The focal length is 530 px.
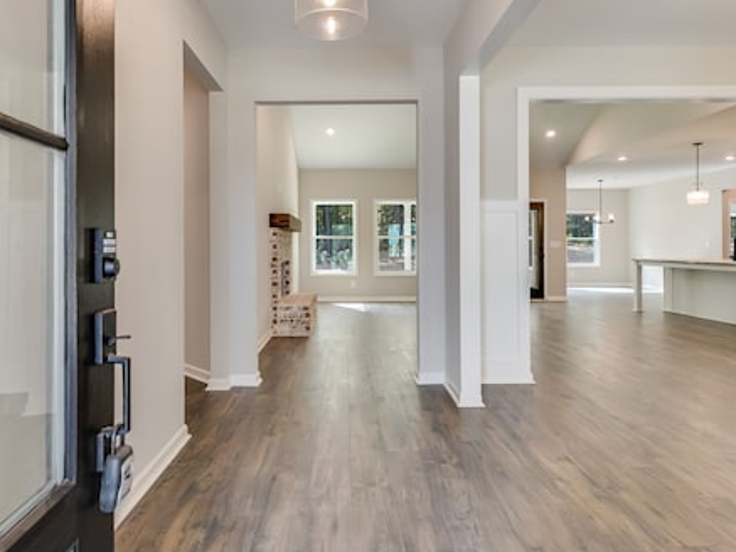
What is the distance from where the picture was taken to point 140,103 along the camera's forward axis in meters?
2.27

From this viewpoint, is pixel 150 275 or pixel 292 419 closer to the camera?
pixel 150 275

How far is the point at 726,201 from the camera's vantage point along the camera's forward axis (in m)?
11.4

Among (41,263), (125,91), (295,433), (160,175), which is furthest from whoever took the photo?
(295,433)

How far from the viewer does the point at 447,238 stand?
4071 millimetres

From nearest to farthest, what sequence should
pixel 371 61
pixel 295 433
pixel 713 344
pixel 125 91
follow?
pixel 125 91
pixel 295 433
pixel 371 61
pixel 713 344

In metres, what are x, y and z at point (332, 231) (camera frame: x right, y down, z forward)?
(-0.74, -0.91, 10.56)

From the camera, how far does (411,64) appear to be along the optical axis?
410cm

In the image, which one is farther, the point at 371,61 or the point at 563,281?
the point at 563,281

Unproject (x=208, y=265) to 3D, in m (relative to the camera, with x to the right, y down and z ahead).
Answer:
(-1.29, -0.09, 4.16)

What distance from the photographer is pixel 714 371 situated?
485 centimetres

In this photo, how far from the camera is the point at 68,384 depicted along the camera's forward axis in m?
0.82

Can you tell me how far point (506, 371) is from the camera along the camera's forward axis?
4.33m

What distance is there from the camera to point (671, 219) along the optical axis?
12.9m

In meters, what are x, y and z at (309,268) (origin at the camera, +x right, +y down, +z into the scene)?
(-1.19, -0.17, 10.42)

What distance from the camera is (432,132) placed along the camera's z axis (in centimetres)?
414

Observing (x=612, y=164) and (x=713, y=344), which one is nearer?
(x=713, y=344)

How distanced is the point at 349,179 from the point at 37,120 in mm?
9878

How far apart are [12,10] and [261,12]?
118 inches

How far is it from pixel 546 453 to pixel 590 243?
1295 cm

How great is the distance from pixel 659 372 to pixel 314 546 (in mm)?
3871

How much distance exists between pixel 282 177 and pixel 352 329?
7.86 feet

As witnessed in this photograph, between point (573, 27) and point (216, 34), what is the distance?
2586 mm
